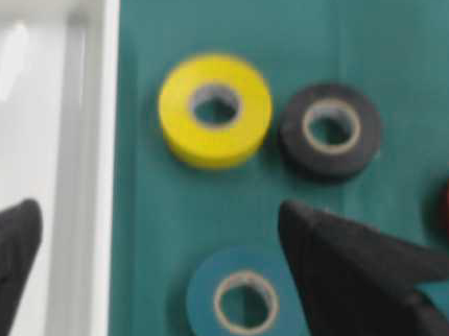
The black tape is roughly 6.3cm across.
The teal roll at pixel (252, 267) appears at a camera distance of 39.9cm.
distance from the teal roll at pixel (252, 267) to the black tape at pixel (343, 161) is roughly 9.3cm
